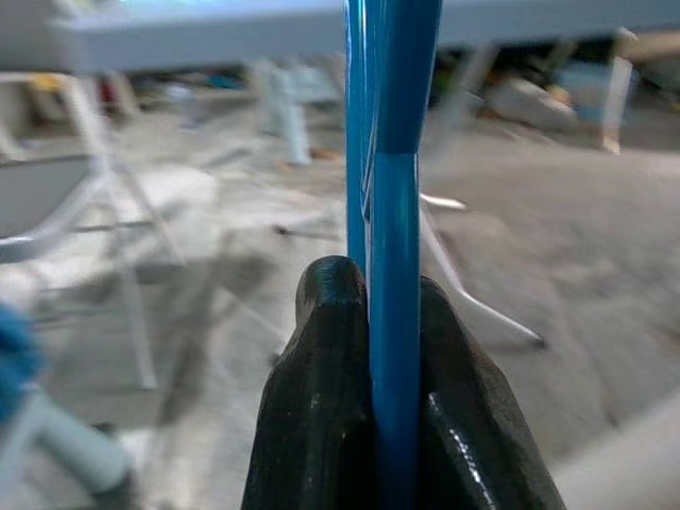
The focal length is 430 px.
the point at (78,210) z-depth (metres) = 0.788
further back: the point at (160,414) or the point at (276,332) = point at (276,332)
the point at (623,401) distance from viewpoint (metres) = 0.855
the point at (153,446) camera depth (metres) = 0.823
